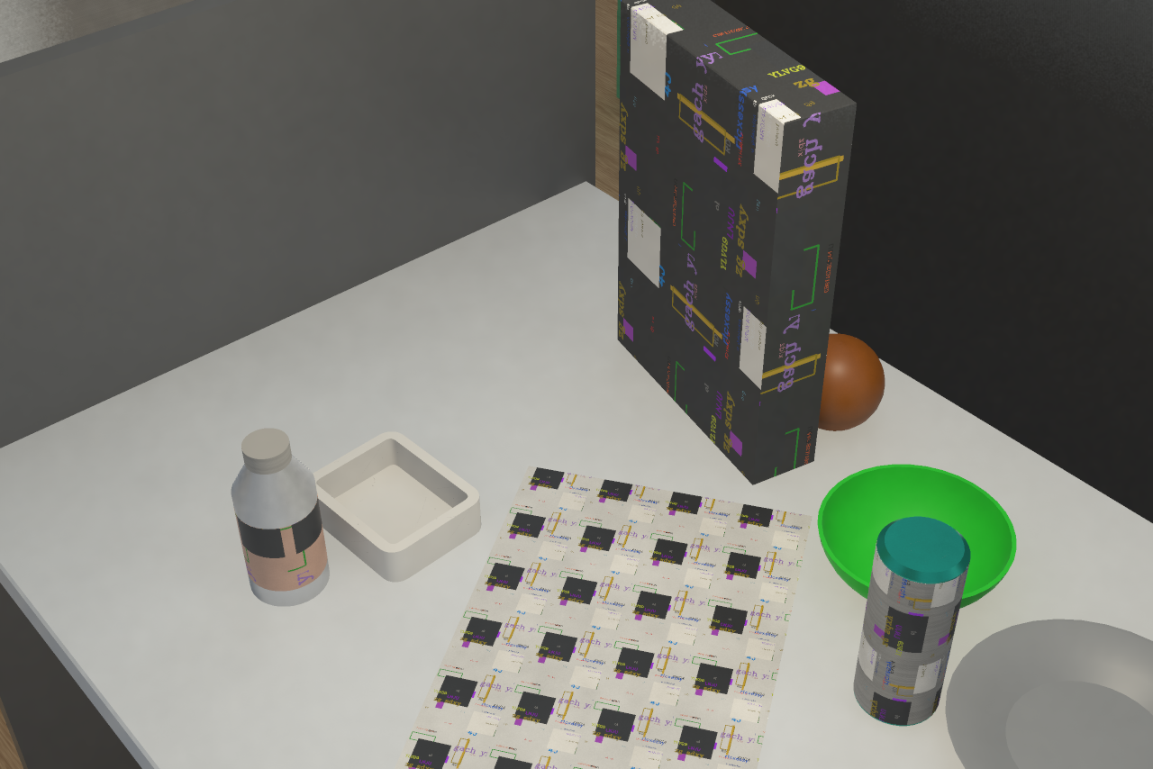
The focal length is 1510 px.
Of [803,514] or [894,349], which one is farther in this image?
[894,349]

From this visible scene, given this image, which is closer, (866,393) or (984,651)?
(984,651)

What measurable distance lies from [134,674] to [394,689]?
168 mm

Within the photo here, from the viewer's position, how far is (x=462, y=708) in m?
0.942

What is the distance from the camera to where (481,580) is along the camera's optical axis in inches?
40.43

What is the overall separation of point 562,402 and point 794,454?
188 mm

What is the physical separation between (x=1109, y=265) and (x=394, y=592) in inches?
25.13

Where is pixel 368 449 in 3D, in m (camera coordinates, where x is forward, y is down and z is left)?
(1.090, 0.047, 0.150)

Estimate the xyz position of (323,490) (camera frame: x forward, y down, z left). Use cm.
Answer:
(105.7, 7.4, 17.7)

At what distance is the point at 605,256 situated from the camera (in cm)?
133.0

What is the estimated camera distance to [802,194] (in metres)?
0.953

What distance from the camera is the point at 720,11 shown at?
103.2cm

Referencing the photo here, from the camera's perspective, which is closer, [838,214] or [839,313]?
[838,214]

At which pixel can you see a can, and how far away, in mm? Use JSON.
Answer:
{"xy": [910, 619], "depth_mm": 865}

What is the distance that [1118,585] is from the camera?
1.018 metres

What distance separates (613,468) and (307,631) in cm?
25.8

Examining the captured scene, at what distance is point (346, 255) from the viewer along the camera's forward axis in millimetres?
1274

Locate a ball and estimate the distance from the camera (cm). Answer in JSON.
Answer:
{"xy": [849, 384], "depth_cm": 109.6}

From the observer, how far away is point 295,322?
4.128ft
